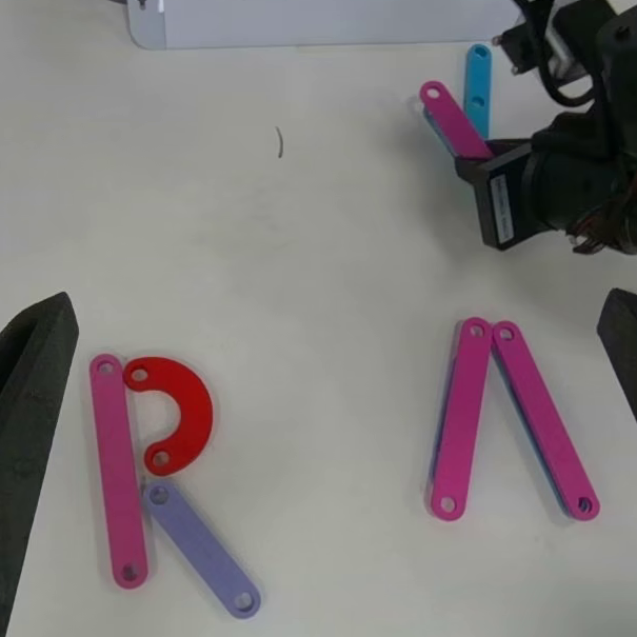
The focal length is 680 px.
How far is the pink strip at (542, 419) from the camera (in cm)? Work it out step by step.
Actual size ≈ 13.1 cm
Edge pixels: (499, 322), (587, 519)
Apparent size = √((587 - 499)² + (519 - 322)²) = 216 px
Distance = focal length × actual size / apparent size = 680 × 13.1 / 216 = 41.2 cm
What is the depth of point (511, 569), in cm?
38.8
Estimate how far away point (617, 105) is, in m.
0.33
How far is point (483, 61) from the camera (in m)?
0.56
